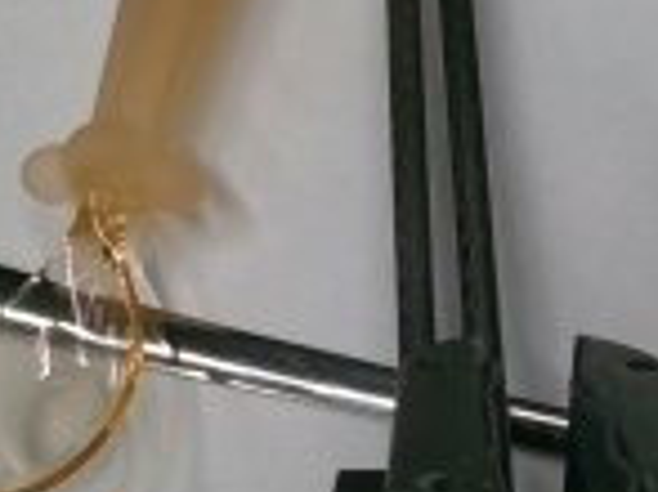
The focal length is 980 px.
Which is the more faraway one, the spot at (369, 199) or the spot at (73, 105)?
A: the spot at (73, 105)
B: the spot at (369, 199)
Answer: A
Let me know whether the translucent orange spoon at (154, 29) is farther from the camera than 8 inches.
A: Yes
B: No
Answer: B
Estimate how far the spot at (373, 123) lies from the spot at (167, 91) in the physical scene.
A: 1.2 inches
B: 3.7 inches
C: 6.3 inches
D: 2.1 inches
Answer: A
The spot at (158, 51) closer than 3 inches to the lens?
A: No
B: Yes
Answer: A
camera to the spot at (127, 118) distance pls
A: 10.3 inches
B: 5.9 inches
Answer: B
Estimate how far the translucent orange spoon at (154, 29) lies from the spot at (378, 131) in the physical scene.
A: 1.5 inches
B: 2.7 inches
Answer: A
